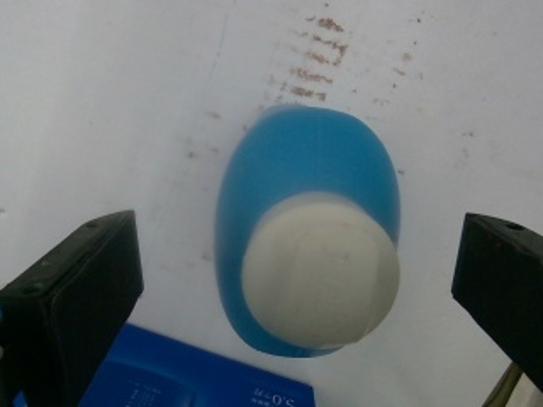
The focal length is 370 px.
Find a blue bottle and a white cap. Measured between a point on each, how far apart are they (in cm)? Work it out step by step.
Blue bottle: at (307, 217), depth ≈ 7.2 cm
White cap: at (321, 267), depth ≈ 6.7 cm
Difference in the image plane ≈ 0.9 cm
Depth difference = 7.2 − 6.7 = 0.5 cm
Total distance = √(difference in the image plane² + depth difference²) = √(0.9² + 0.5²) = 1.0 cm
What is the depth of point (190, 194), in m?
0.27
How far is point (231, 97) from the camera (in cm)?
25.2
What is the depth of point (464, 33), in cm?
24.0
